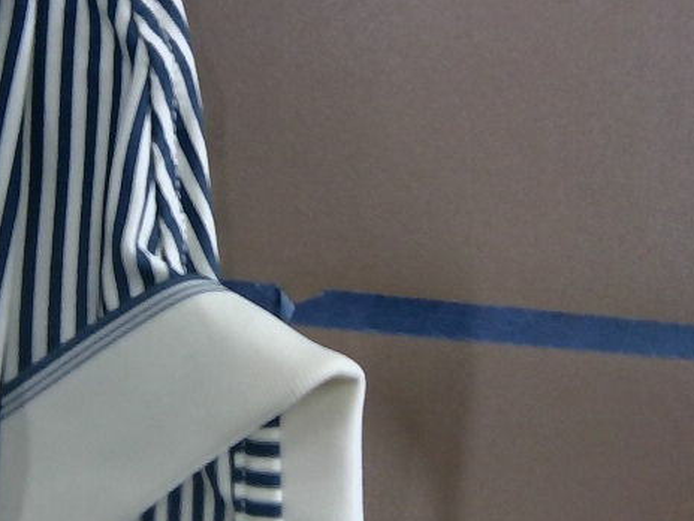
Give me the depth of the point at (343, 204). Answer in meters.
0.176m
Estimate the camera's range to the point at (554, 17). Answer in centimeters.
18.9cm
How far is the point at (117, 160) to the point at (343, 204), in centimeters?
5.6cm
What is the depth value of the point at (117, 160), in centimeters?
15.4cm
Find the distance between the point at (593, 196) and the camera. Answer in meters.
0.194m
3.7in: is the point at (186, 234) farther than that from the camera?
yep
